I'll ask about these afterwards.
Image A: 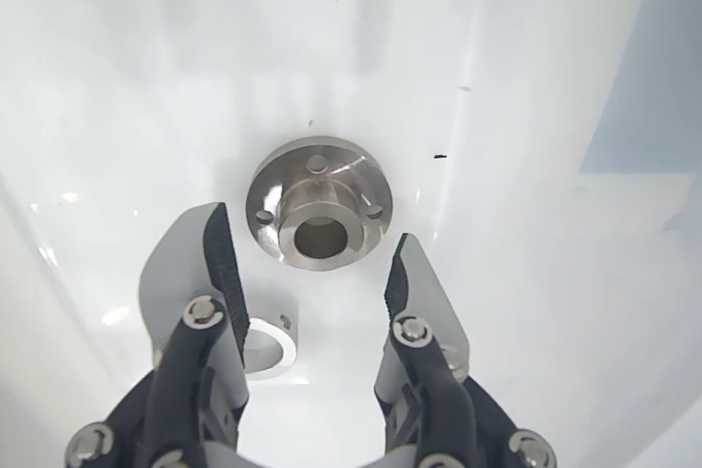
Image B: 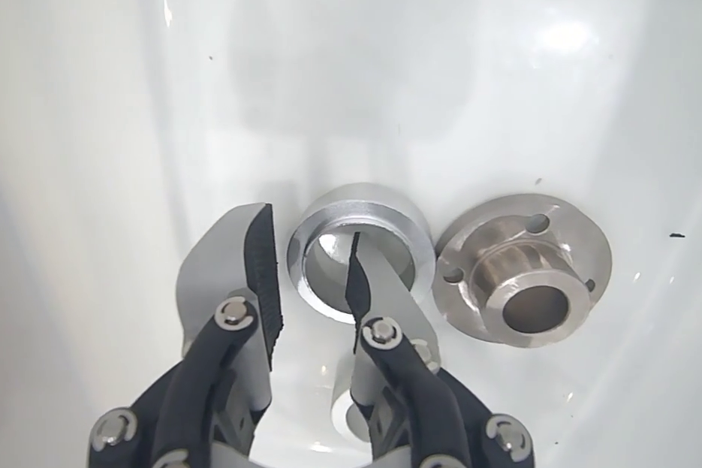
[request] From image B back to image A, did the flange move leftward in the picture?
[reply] yes
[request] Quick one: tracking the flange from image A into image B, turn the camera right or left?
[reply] right
